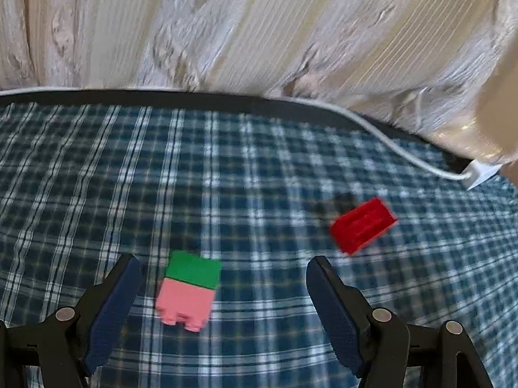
Work out how long the green brick is. Report lengths in cm.
3.1 centimetres
So which is further, the green brick or the plaid cloth?
the plaid cloth
Let me check the distance from the green brick at x=187, y=268 to the plaid cloth at x=0, y=211. Report lengths in cm.
18.1 centimetres
